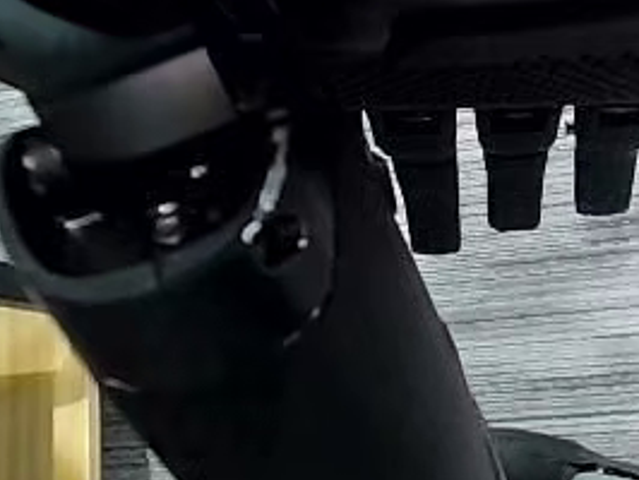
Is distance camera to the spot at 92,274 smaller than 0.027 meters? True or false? False.
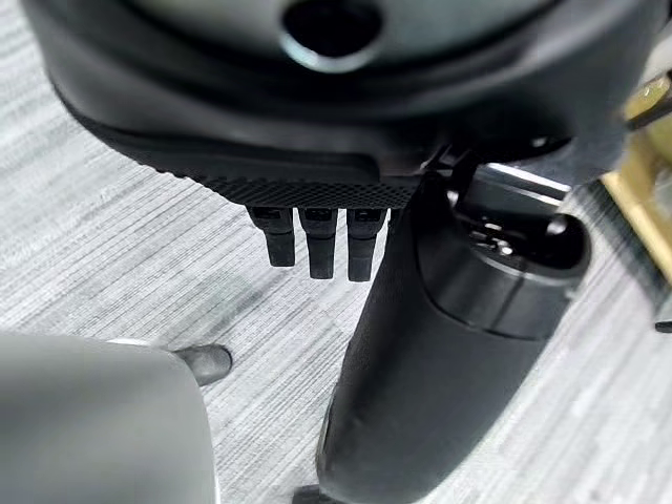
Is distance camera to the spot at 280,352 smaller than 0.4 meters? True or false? False.
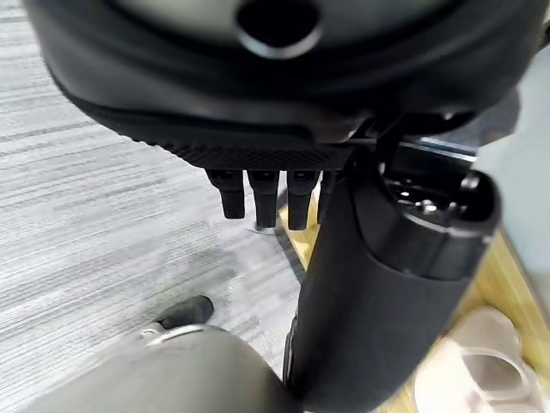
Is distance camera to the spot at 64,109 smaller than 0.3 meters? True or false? False.
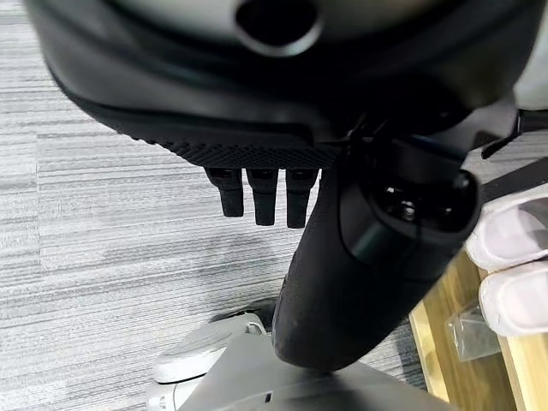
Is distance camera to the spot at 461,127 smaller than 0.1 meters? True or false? True.
